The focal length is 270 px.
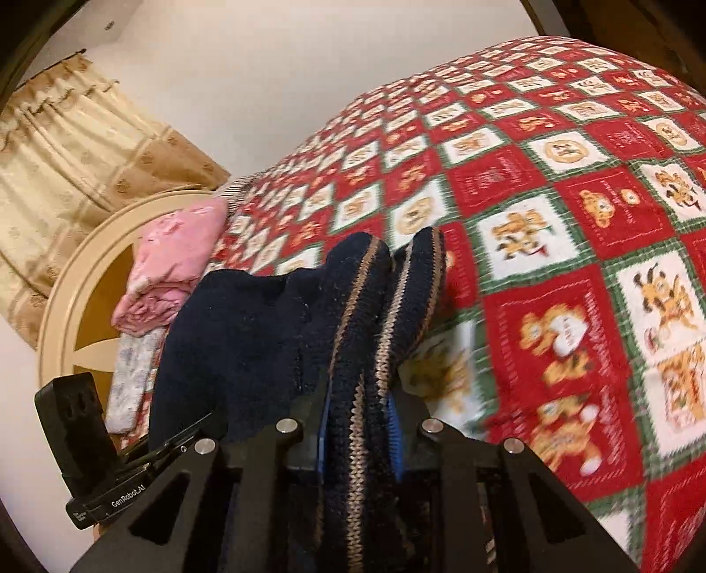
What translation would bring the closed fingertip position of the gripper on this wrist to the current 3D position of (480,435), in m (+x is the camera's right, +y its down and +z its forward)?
(0.073, 0.043, 0.007)

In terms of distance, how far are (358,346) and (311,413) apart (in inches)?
1.38

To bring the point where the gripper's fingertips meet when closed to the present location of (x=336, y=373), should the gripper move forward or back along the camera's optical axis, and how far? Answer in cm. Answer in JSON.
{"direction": "back", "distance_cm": 2.7}

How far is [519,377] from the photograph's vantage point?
5.45 inches

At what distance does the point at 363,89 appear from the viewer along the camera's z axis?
126.5 cm

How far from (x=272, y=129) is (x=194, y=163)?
547 millimetres

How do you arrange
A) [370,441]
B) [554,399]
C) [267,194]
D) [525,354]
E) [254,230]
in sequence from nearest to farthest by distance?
[370,441]
[554,399]
[525,354]
[254,230]
[267,194]

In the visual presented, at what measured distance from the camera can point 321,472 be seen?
0.061m

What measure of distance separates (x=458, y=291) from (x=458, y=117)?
0.350 m

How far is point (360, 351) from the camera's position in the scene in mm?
108

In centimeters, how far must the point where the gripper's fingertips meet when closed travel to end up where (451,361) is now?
7.8

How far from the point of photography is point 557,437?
0.104 meters

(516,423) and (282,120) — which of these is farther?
(282,120)

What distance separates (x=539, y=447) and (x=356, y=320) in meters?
0.125

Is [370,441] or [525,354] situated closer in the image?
[370,441]

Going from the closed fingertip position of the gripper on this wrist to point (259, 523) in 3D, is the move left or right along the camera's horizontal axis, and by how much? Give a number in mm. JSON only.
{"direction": "left", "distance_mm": 21}

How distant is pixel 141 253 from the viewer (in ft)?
2.695

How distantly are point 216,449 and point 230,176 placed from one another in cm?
189.8

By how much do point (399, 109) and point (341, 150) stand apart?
19.7cm

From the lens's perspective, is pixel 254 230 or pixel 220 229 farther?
pixel 220 229

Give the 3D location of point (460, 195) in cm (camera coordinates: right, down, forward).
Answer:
(10.7, -11.0, 24.9)

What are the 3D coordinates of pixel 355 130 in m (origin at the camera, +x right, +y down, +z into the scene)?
(-0.002, -0.473, 0.639)

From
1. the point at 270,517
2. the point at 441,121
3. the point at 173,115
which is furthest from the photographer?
the point at 173,115

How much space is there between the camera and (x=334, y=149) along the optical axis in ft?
2.070

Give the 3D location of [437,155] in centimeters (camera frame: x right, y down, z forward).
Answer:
(11.0, -20.1, 31.9)

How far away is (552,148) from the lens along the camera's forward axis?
195 millimetres

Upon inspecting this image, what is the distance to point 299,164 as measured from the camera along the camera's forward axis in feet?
2.546
